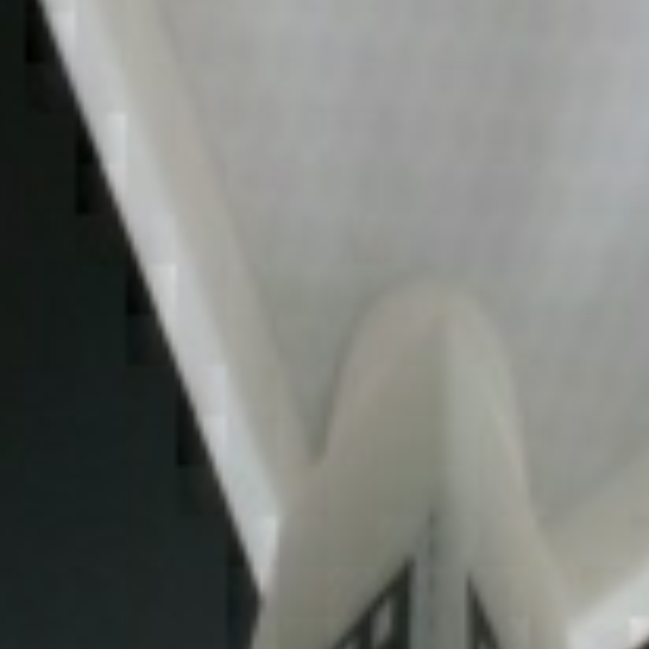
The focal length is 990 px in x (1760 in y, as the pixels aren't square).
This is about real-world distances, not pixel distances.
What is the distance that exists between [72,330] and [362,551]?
0.286ft

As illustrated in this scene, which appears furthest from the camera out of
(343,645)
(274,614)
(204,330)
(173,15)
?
(173,15)

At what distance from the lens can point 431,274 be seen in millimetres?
173

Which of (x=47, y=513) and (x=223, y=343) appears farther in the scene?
(x=47, y=513)

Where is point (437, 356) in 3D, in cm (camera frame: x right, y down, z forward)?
(1.5, 0.2, 13.1)

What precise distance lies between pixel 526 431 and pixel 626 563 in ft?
0.093

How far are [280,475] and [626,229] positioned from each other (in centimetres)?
6.4

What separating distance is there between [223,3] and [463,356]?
0.199 feet

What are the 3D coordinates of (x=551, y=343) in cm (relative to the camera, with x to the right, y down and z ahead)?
(4.0, 0.2, 17.2)

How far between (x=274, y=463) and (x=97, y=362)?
43 mm

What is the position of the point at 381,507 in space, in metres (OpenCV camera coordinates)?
(0.007, 0.012, 0.117)

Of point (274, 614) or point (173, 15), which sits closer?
point (274, 614)

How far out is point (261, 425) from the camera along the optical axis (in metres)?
0.158

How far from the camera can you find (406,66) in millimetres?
168

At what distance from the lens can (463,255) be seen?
172 millimetres

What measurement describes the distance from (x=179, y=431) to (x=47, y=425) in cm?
2.4

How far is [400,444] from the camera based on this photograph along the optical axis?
12.4cm

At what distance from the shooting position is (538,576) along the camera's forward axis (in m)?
0.130

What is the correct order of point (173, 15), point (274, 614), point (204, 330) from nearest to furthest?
point (274, 614) < point (204, 330) < point (173, 15)

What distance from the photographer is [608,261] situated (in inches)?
6.63

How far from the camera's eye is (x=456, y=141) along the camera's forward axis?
0.169m

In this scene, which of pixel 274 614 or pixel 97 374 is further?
pixel 97 374

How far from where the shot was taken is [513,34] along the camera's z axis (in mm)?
165
